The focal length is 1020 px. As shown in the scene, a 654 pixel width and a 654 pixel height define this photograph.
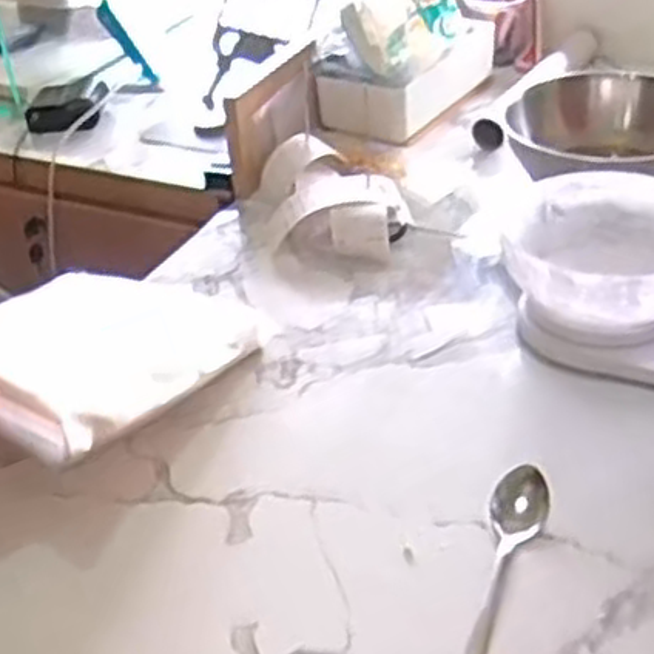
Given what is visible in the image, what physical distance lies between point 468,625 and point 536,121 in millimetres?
588

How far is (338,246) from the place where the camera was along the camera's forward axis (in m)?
0.997

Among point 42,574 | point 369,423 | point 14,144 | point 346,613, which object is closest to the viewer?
point 346,613

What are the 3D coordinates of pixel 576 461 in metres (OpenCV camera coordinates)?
(0.183, 0.099, 0.760)

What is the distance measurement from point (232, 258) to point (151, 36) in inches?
21.95

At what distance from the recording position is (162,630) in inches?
26.34

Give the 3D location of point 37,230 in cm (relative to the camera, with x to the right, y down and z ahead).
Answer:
(-37.2, -12.4, 130.4)

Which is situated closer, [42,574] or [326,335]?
[42,574]

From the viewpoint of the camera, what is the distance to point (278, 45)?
1.235m

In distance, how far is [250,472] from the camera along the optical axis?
30.68 inches

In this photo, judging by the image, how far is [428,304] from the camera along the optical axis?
941 millimetres

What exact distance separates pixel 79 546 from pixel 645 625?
1.281 feet

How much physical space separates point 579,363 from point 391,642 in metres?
0.315

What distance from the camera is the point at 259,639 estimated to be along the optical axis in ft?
2.144

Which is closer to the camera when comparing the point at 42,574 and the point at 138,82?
the point at 42,574

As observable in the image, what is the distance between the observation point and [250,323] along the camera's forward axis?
91.8 centimetres

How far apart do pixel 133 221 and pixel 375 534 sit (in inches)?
26.50

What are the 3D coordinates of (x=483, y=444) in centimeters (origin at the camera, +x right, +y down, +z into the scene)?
(11.9, 9.0, 78.6)

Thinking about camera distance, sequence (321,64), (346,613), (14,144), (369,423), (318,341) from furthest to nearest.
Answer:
1. (14,144)
2. (321,64)
3. (318,341)
4. (369,423)
5. (346,613)

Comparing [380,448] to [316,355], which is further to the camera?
[316,355]

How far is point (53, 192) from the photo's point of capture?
1247 millimetres

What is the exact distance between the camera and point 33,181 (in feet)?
4.116

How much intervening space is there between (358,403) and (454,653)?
25.2 centimetres
